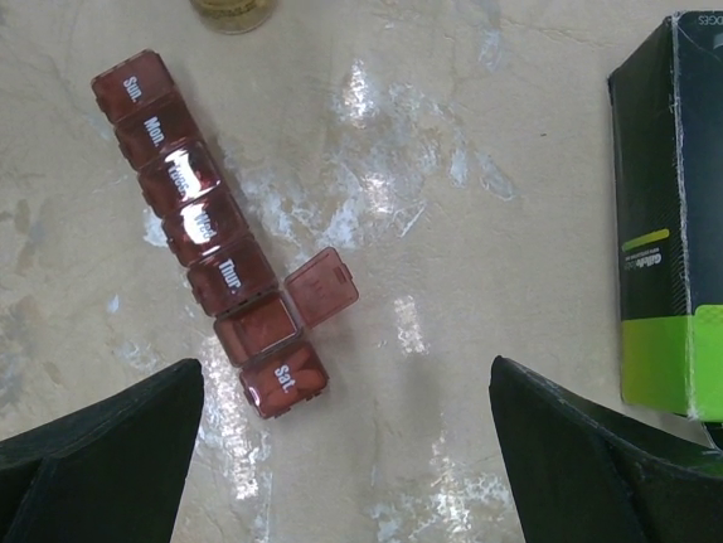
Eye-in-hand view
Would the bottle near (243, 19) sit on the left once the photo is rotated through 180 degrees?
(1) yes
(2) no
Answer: (2) no
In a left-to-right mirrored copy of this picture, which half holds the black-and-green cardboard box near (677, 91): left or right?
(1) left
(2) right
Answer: (1) left
